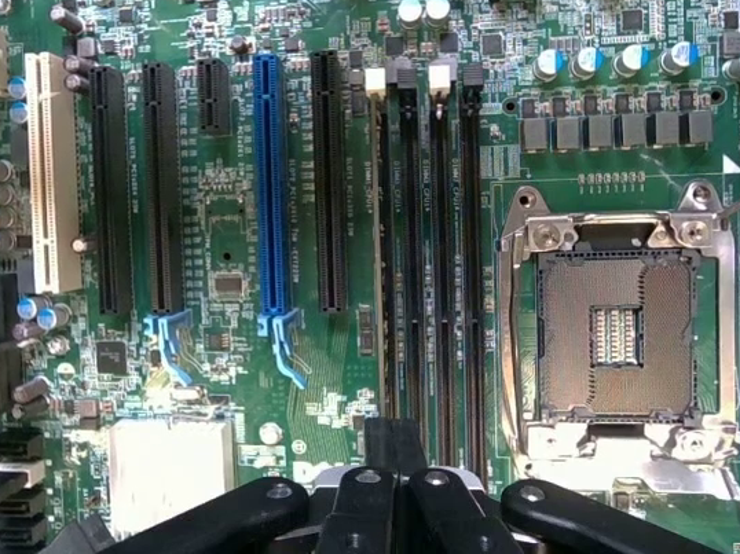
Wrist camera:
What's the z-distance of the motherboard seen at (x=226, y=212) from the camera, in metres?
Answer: 0.200 metres or so.
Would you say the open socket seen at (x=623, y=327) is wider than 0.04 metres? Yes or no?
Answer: yes
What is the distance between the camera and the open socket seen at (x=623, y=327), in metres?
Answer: I'd estimate 0.183 metres.
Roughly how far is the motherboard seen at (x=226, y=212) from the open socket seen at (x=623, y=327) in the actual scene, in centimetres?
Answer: Straight line: 14.5 centimetres.
